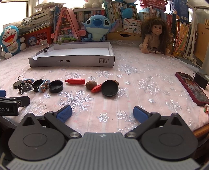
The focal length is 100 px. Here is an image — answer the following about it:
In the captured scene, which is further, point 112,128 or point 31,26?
point 31,26

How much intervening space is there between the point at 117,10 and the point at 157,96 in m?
0.62

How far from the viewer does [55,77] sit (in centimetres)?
22.5

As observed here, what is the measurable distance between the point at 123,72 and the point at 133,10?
546 millimetres

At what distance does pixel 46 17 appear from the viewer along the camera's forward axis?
45.5cm

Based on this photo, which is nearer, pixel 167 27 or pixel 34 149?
pixel 34 149

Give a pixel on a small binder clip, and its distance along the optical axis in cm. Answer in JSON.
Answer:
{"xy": [46, 49], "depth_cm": 36.8}

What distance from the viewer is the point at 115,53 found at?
0.41 metres

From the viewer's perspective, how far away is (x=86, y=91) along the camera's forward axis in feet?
0.63

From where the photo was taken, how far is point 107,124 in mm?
132

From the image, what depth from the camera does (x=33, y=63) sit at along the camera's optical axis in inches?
10.59

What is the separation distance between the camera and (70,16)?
0.41m

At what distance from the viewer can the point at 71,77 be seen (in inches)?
9.00

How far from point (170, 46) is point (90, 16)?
59.5cm

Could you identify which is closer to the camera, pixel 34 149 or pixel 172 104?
pixel 34 149

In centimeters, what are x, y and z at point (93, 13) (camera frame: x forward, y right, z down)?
(51.6, -6.1, -45.2)

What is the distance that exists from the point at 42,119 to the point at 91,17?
0.54 metres

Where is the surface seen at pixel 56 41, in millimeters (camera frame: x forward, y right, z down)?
(490, -278, -244)
